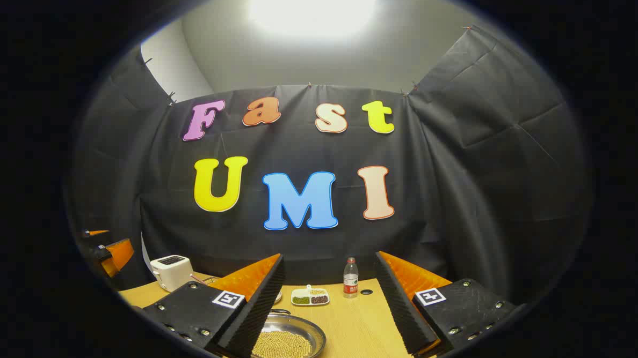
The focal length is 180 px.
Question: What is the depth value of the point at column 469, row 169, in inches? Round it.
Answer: 24 inches.

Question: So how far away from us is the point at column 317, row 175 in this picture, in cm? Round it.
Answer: 86 centimeters.

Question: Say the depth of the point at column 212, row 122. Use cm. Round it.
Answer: 94 centimeters.

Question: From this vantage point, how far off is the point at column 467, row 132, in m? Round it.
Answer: 0.62 meters.

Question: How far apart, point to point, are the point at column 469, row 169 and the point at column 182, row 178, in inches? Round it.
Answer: 63 inches.

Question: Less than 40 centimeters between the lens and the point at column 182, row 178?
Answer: No.

